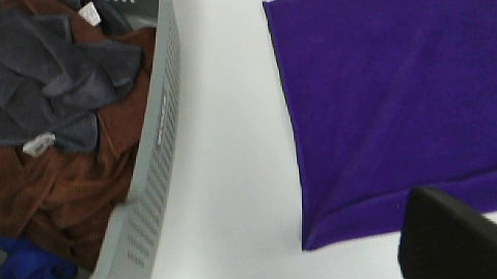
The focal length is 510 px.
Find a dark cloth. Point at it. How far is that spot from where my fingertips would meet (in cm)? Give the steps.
Where the fingertips would meet: pixel (196, 228), depth ≈ 12.1 cm
Dark cloth: pixel (9, 82), depth ≈ 51.2 cm
Ahead = object depth − fingertip depth = 51.2 − 12.1 = 39.1 cm
Right of the fingertips ≈ -18.6 cm
Down from the fingertips ≈ -4.3 cm
Distance = √(ahead² + right² + down²) = √(39.1² + (-18.6)² + (-4.3)²) = 43.5 cm
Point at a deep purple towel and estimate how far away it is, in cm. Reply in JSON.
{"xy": [404, 72], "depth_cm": 55.9}
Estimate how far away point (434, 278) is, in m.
0.11
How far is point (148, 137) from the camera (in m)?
0.40
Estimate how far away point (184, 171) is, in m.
0.54
